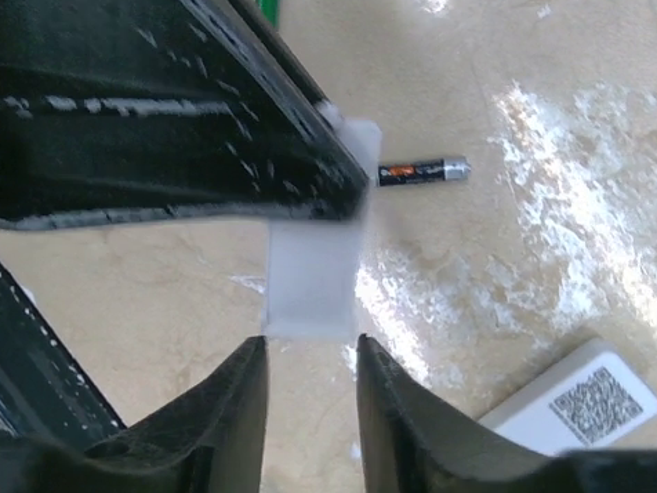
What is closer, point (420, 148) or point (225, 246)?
point (420, 148)

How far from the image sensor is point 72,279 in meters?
0.294

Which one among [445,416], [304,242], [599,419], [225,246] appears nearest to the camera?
[445,416]

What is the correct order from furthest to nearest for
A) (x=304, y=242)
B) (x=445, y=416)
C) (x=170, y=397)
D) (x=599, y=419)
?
1. (x=170, y=397)
2. (x=599, y=419)
3. (x=304, y=242)
4. (x=445, y=416)

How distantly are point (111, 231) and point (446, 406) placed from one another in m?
0.236

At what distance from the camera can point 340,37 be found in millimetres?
243

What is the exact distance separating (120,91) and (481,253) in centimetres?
18.4

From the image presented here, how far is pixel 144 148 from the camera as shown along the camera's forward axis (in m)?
0.105

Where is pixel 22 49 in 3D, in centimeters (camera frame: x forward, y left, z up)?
(9.2, 5.1, 3.3)

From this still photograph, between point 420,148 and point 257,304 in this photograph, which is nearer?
point 420,148

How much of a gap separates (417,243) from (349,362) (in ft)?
0.224

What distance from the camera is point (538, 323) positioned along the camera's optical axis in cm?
24.5

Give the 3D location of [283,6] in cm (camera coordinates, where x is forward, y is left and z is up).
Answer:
(24.6, 2.0, 10.6)

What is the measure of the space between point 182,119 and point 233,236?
0.554 ft

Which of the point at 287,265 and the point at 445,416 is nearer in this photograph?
the point at 445,416

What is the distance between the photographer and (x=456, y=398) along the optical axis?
26.0 cm

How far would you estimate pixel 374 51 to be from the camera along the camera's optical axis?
241 millimetres

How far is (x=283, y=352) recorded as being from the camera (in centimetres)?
27.5

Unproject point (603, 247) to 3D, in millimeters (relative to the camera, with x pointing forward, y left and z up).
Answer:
(234, -118, -1)

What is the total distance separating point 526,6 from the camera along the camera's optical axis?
226 mm

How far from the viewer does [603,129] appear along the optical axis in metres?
0.227

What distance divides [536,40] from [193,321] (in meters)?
0.206

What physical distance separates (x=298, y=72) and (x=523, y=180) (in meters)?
0.155
